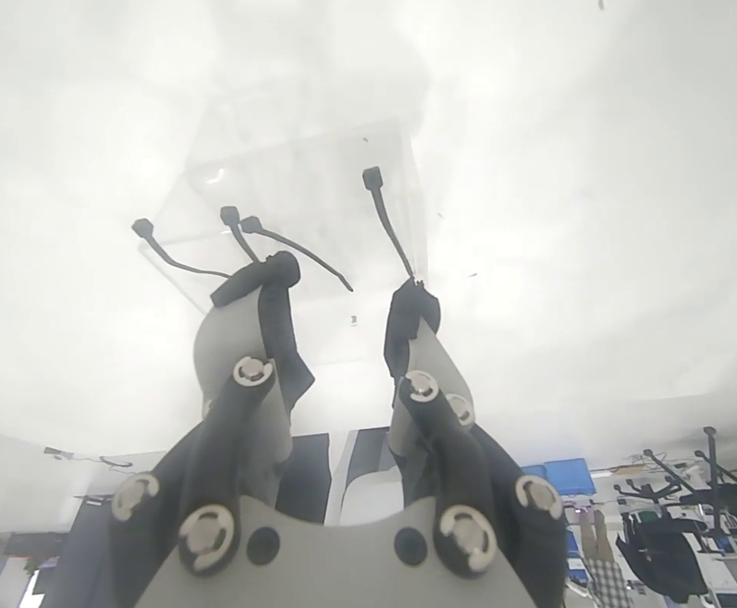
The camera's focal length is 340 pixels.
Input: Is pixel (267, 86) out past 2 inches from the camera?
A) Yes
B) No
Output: A
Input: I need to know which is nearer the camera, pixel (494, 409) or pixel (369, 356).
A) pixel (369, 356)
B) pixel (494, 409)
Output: A
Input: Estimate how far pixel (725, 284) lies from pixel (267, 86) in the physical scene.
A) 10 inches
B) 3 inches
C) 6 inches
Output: A
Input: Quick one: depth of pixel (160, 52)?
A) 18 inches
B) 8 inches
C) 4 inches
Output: C
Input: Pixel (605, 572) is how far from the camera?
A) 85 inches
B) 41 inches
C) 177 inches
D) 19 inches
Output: C
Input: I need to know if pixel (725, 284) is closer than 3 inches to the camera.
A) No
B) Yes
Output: A
